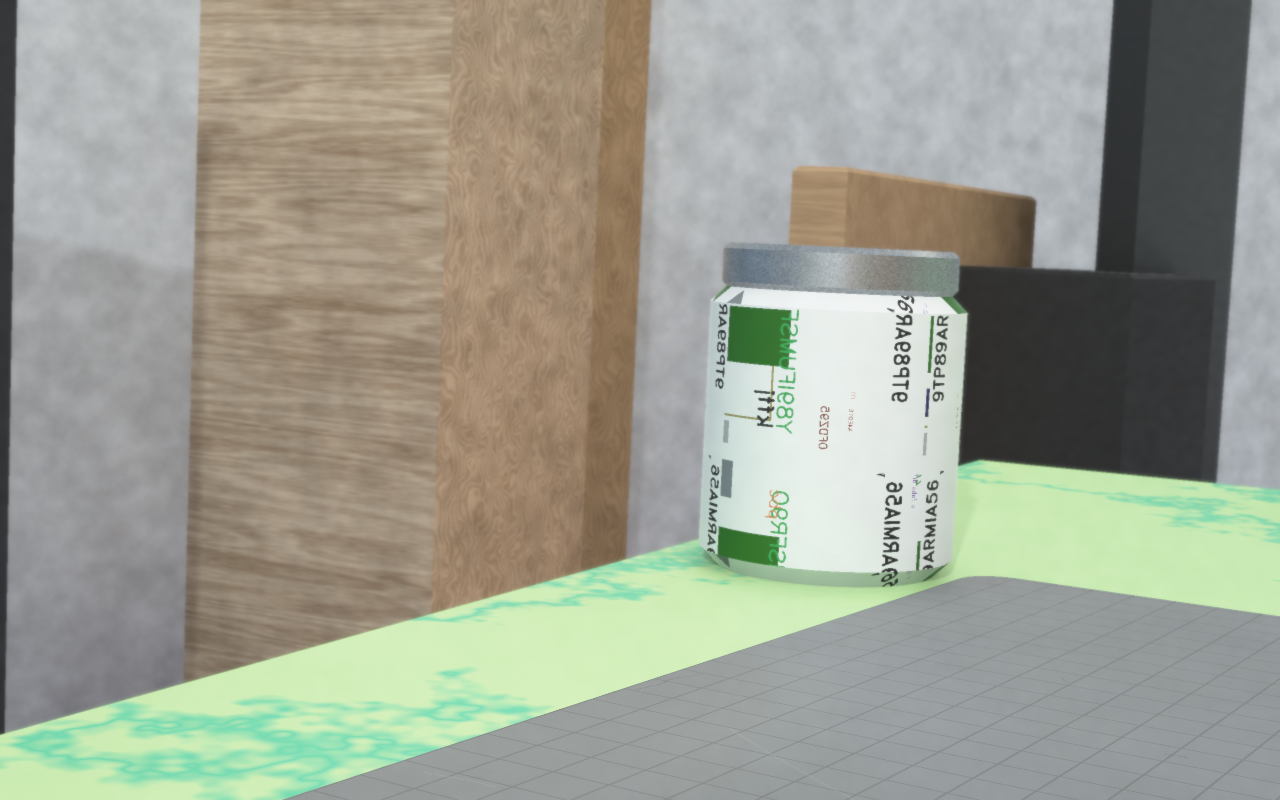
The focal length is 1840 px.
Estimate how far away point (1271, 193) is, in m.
3.648
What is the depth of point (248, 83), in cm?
182.3
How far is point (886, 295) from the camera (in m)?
0.588
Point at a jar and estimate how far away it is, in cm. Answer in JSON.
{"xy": [833, 414], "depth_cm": 58.5}
